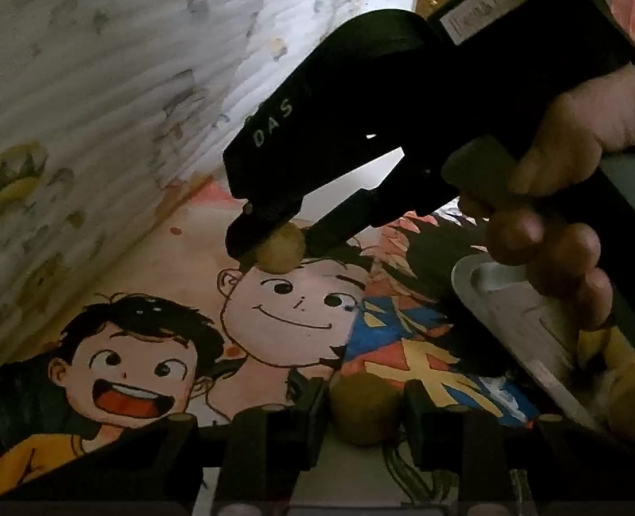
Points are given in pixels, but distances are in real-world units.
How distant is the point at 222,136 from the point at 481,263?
18.2 cm

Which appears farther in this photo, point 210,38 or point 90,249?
point 210,38

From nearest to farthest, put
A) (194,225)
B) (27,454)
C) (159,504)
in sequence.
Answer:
(159,504)
(27,454)
(194,225)

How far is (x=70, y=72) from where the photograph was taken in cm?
12.3

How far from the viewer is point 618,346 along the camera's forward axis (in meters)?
0.170

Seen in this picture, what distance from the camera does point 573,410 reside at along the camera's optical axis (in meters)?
0.157

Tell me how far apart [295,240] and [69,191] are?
0.406ft

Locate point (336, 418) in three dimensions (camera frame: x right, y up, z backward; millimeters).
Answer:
(6, -55, -139)

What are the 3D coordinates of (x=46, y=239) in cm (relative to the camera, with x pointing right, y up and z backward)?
(-10.2, 0.9, -13.7)

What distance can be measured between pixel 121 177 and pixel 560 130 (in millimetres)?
170

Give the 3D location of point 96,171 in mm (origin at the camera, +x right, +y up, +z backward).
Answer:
(-91, 36, -155)

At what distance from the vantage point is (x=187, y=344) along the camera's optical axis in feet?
0.610

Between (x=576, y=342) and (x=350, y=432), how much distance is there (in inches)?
6.41

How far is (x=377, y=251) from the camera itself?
0.269 metres

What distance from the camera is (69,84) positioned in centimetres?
12.4

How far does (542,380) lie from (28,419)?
8.86 inches

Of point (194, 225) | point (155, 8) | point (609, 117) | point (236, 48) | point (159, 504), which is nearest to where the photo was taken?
point (159, 504)

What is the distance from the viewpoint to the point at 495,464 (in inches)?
2.76

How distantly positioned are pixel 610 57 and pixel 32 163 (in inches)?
7.16

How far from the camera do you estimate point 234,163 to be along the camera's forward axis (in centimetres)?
15.1

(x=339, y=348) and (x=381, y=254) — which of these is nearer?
(x=339, y=348)

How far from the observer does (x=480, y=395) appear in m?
0.176
